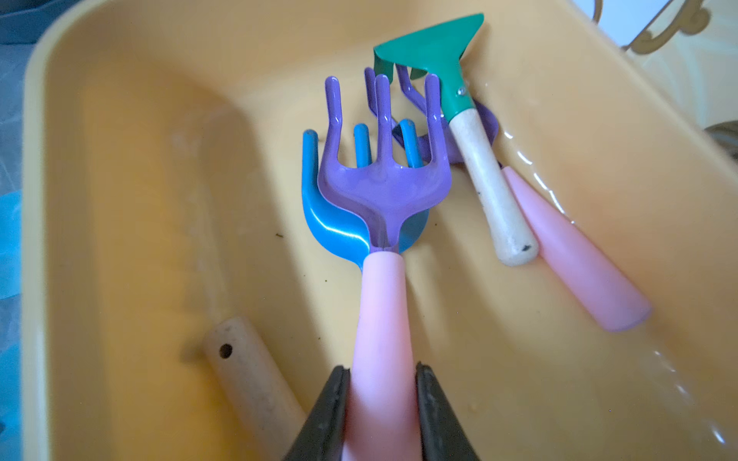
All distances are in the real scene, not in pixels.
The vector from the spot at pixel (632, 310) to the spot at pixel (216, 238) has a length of 234 millimeters.
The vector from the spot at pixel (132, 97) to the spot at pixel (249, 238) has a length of 93 millimeters.
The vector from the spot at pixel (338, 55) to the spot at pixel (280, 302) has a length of 165 millimeters.
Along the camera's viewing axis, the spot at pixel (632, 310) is 134 millimeters out.
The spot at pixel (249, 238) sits 159 millimeters from the camera.
